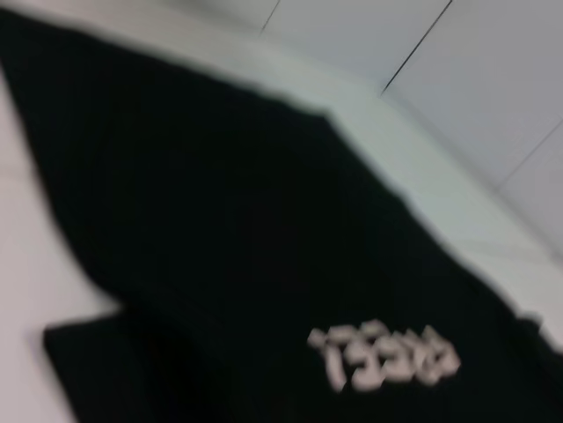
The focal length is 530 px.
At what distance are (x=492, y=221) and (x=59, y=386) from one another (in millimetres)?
774

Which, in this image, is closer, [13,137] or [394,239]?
[13,137]

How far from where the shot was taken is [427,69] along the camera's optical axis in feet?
3.825

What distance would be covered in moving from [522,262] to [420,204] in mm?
193

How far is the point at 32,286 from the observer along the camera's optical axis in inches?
12.11

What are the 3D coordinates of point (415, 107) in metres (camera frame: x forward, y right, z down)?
(1.182, 0.307, -0.238)

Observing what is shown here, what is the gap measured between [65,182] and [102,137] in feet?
0.261

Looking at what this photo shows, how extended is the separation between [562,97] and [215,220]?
81.8cm

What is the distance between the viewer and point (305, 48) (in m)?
1.087

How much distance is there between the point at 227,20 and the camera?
972 mm

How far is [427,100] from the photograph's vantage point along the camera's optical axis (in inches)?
45.87

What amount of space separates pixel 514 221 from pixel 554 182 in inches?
4.76

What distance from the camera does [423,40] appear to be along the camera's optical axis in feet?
3.860

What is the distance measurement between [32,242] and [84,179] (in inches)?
3.17

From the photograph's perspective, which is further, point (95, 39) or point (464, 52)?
point (464, 52)

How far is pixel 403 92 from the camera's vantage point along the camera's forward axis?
120.3cm

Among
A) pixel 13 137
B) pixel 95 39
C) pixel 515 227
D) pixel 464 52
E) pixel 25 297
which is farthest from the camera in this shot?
pixel 464 52

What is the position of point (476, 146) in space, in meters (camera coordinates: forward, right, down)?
(1.091, 0.405, -0.139)

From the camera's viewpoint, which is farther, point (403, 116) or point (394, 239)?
point (403, 116)

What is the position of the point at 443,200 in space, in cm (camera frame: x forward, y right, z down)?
(82.9, 25.9, -2.3)

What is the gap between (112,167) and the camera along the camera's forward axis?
1.404ft

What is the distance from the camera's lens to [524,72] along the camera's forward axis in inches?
40.56

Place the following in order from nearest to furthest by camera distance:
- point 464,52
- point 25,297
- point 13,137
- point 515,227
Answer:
1. point 25,297
2. point 13,137
3. point 515,227
4. point 464,52
